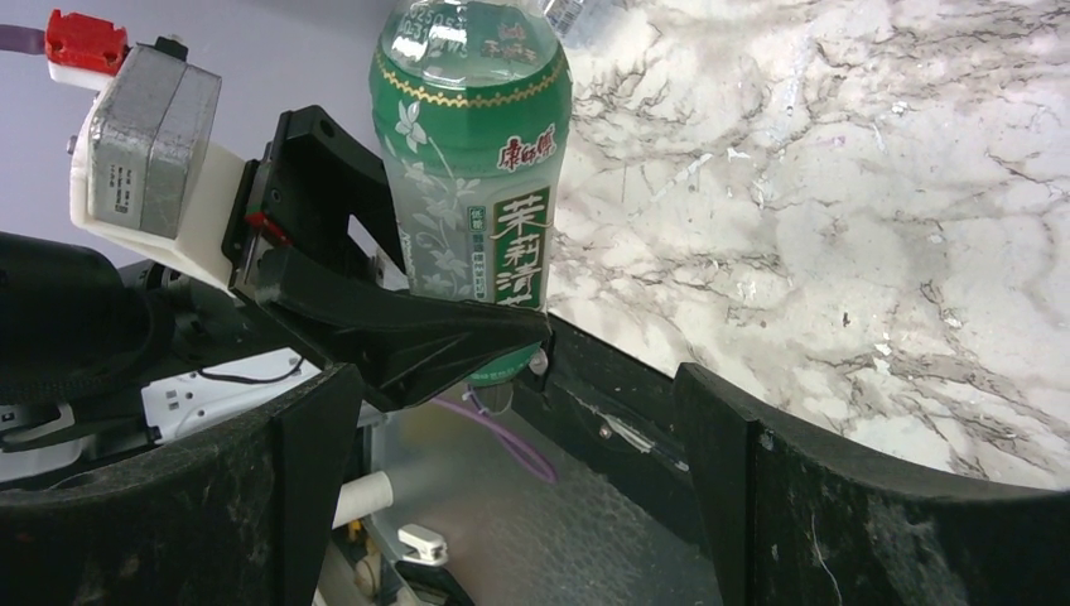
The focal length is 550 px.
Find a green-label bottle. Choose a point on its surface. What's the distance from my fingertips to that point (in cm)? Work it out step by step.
Where the fingertips would meet: at (513, 374), depth: about 14.9 cm
Green-label bottle: at (470, 63), depth: about 15.5 cm
Forward = object depth - fingertip depth = 15.5 - 14.9 = 0.6 cm
Right of the fingertips: about -1.3 cm
Down from the fingertips: about -8.7 cm
Straight-line distance = sqrt(forward^2 + right^2 + down^2) = sqrt(0.6^2 + (-1.3)^2 + (-8.7)^2) = 8.8 cm
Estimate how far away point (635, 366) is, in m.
0.466
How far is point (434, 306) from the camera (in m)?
0.220
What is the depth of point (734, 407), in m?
0.109
